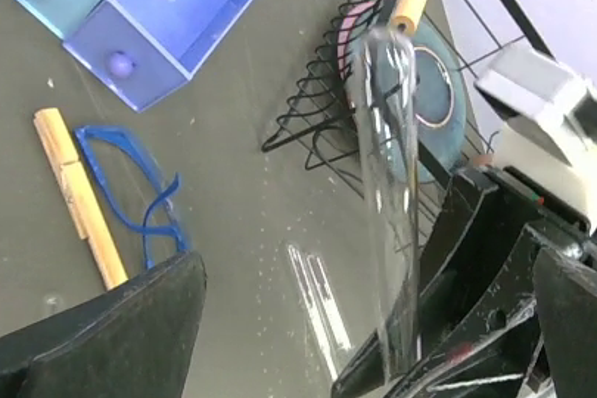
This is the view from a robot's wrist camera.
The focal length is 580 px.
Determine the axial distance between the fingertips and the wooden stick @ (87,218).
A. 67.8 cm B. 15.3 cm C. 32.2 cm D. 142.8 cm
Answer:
B
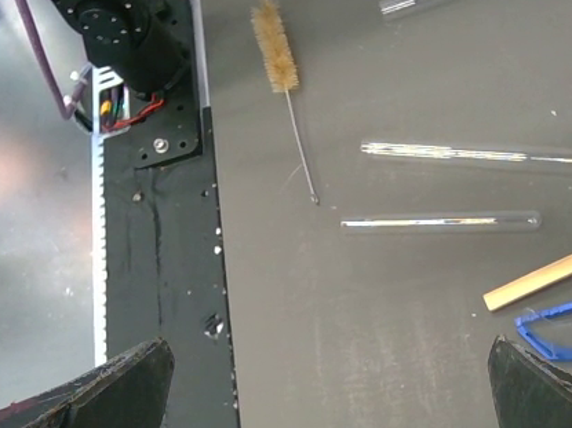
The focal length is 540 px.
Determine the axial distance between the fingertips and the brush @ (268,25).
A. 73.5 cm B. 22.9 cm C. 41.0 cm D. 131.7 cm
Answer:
C
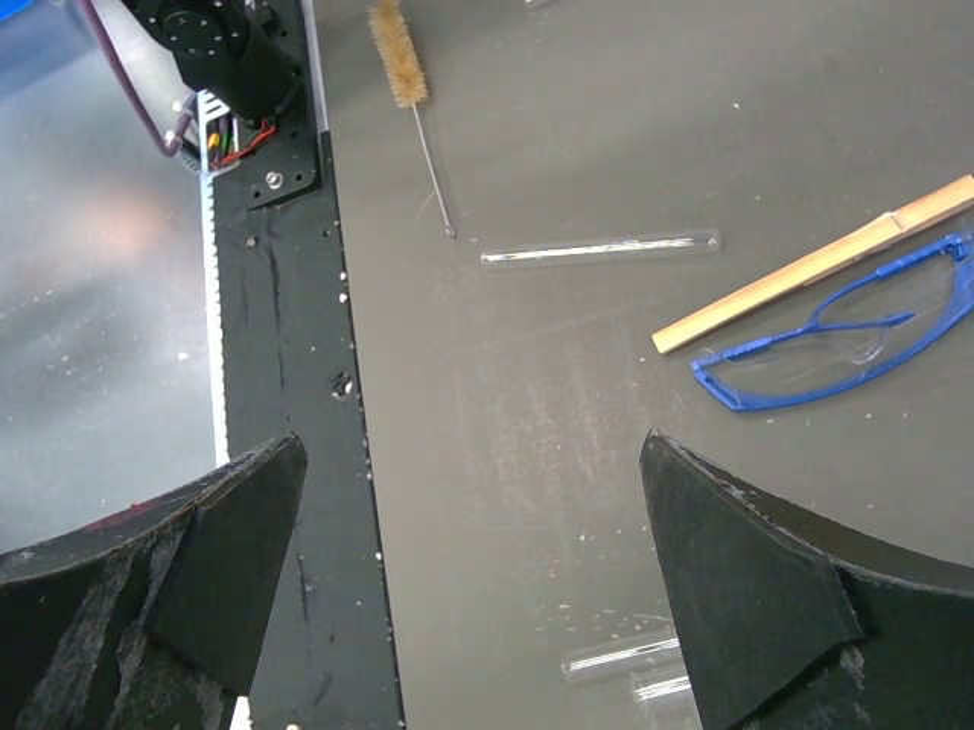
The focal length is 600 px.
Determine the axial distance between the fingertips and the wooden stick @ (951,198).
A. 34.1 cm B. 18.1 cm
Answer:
B
